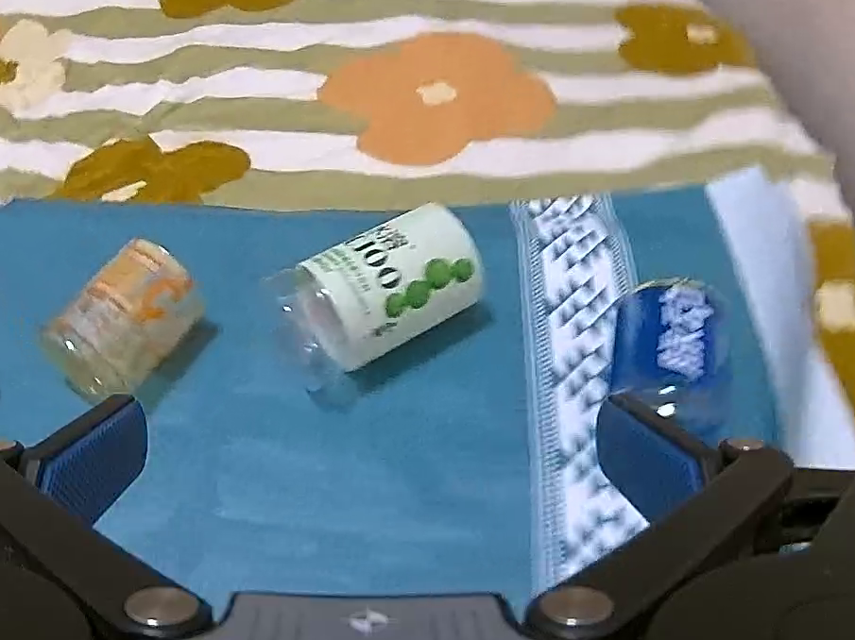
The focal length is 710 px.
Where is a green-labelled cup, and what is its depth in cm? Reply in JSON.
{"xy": [389, 293], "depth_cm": 34.7}
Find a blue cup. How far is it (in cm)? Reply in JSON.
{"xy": [673, 345], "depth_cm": 30.5}
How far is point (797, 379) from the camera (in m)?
0.304
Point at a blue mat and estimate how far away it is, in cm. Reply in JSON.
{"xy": [318, 486], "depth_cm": 33.1}
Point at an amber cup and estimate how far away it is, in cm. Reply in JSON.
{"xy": [125, 330], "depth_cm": 34.2}
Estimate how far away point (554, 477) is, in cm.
32.5
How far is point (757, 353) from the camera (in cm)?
35.9
